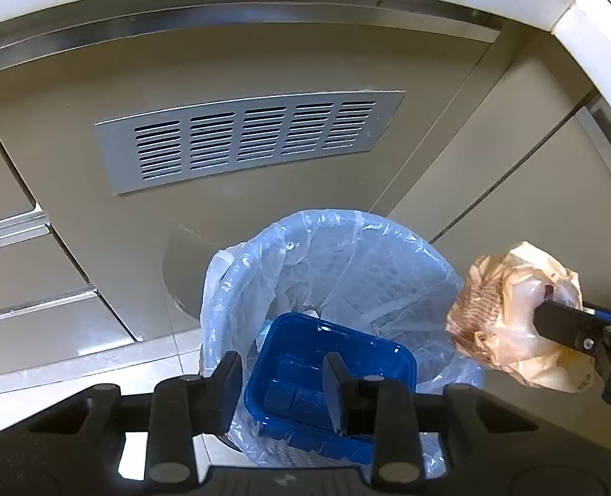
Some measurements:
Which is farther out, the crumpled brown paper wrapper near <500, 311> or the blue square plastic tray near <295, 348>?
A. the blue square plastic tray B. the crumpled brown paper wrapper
A.
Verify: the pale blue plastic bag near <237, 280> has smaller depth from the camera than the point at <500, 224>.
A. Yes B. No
A.
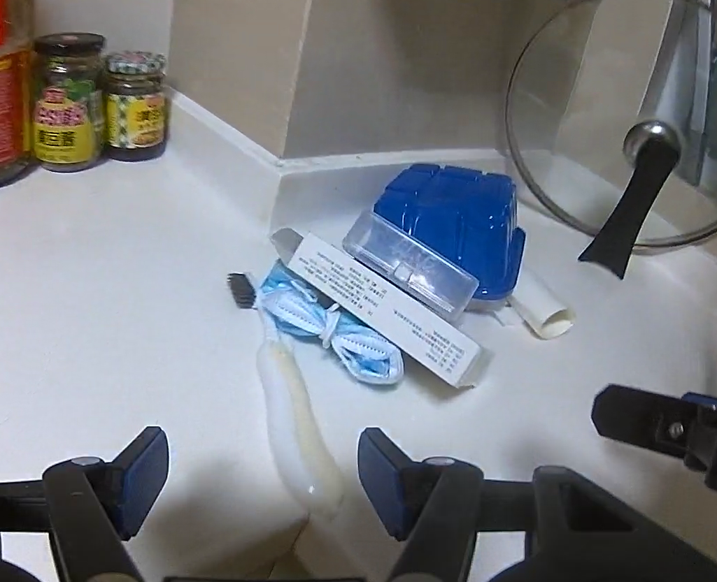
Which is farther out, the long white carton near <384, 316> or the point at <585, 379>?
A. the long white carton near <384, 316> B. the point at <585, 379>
B.
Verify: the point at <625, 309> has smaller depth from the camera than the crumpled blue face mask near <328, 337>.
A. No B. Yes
A.
